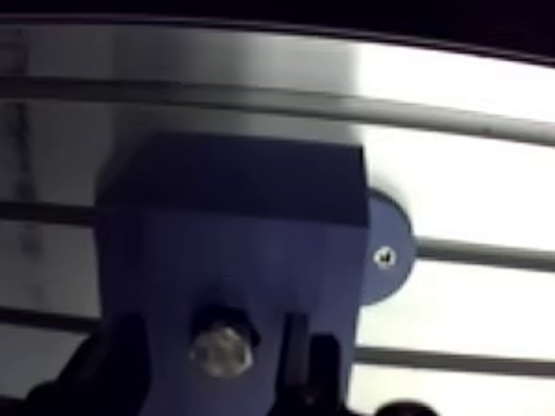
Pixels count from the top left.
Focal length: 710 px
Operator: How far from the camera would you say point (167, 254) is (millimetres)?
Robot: Estimated at 187 mm.
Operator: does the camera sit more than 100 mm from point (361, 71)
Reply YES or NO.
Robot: YES
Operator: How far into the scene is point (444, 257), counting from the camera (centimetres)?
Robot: About 26.4 cm.
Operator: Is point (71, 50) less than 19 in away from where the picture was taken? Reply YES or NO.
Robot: YES
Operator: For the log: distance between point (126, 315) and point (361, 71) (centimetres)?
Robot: Around 11.7 cm, point to point.
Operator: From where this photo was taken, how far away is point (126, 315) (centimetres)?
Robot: 17.5 cm.
